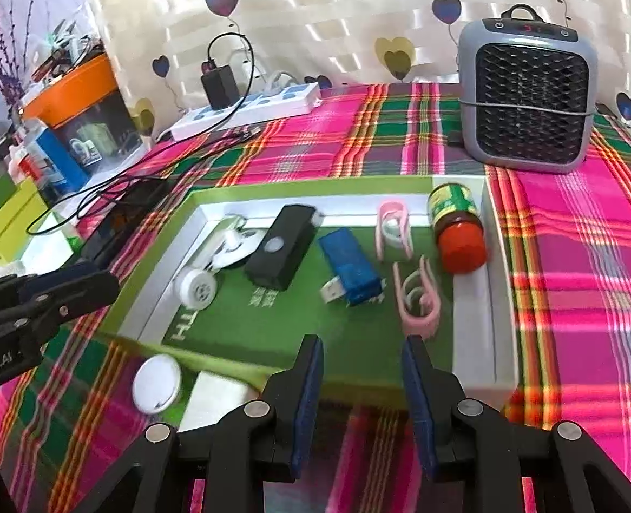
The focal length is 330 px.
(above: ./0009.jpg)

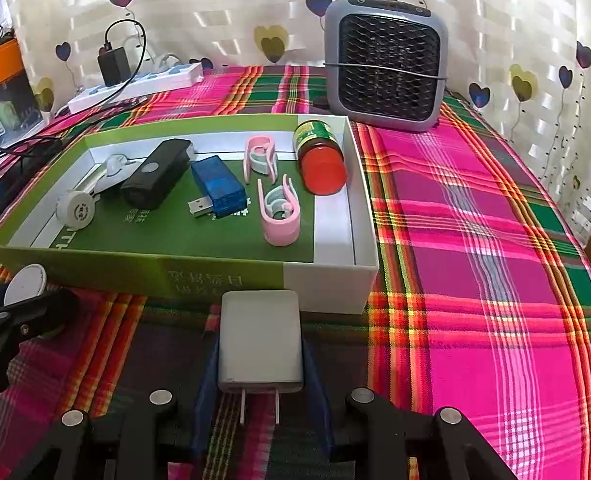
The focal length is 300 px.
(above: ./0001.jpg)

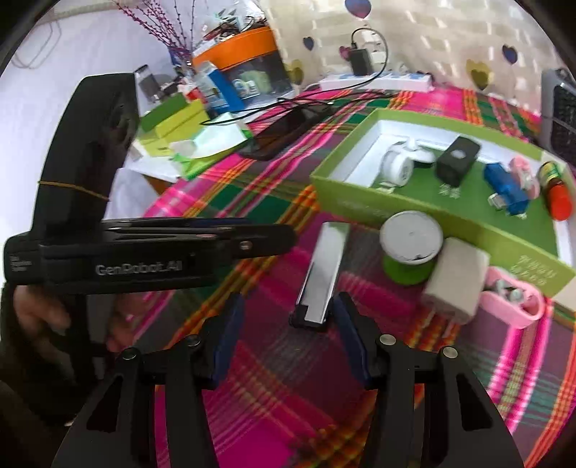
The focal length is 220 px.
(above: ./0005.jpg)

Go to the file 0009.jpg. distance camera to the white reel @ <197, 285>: 21.0 cm
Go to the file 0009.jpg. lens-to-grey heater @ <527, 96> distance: 19.3 cm
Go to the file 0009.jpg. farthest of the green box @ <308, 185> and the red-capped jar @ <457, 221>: the green box
